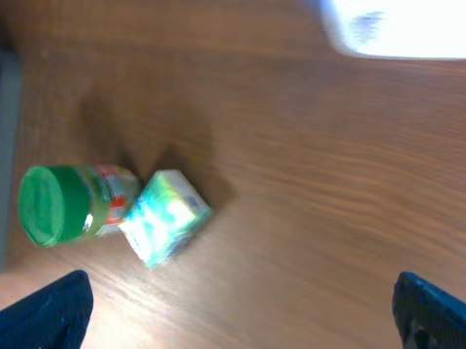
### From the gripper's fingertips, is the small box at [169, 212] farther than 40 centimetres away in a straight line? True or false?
false

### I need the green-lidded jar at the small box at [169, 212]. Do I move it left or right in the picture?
right

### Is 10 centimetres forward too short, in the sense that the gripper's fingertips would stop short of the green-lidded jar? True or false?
true

